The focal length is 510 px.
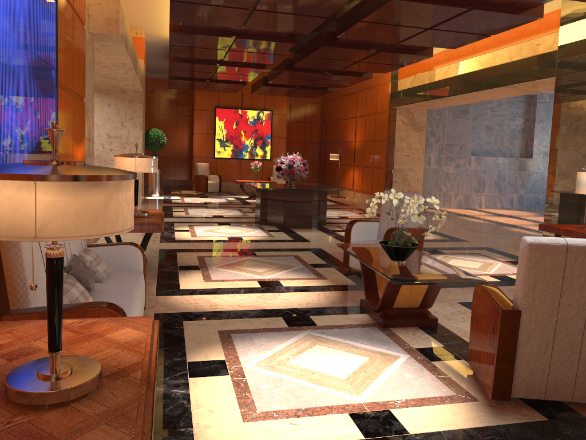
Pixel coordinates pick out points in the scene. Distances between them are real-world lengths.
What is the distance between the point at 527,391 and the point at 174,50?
8.89 metres

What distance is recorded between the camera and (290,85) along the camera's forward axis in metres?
14.8

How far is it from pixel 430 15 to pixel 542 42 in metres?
2.86

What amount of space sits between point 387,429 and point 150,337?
4.29 ft

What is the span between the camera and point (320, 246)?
7629 millimetres

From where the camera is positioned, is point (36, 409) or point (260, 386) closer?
point (36, 409)

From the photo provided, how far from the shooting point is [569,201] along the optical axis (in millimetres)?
7708

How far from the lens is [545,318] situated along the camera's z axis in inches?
106

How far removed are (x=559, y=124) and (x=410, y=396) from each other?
6567 millimetres

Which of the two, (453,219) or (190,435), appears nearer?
(190,435)

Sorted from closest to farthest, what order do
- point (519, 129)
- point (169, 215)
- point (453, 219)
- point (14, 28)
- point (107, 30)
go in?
point (14, 28) → point (107, 30) → point (169, 215) → point (453, 219) → point (519, 129)

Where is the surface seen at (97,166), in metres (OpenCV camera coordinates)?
(-0.58, -0.10, 1.50)

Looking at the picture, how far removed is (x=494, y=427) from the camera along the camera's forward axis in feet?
8.50

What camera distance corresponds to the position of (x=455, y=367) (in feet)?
10.9

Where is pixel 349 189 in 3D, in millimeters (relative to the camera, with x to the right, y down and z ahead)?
(1912, -351, 17202)

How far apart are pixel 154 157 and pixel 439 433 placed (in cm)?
399

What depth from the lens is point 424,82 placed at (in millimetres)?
12322

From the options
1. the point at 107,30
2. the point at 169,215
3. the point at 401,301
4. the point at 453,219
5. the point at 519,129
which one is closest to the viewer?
the point at 401,301

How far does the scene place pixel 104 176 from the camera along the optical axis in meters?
1.37

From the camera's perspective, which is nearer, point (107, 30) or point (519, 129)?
point (107, 30)

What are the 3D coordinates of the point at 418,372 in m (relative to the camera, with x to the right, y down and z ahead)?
(0.80, 1.10, 3.23)

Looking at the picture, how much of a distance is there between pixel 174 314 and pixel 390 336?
5.74 ft

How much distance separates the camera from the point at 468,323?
4.24 meters
